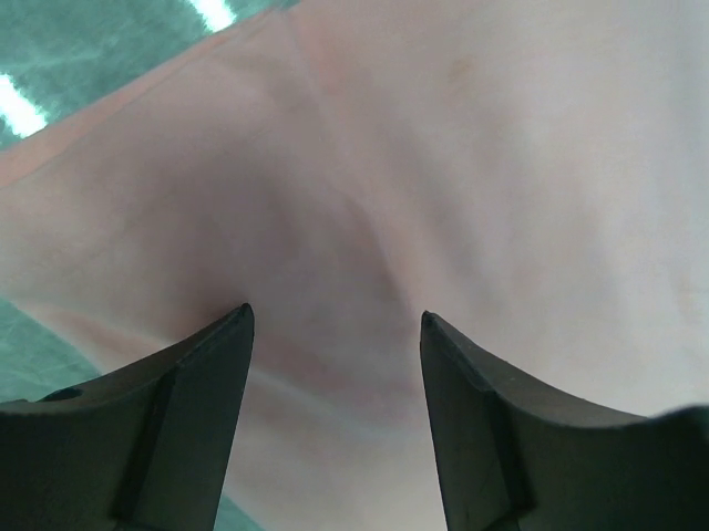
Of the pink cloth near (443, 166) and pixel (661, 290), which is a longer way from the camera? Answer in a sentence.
The more distant is pixel (661, 290).
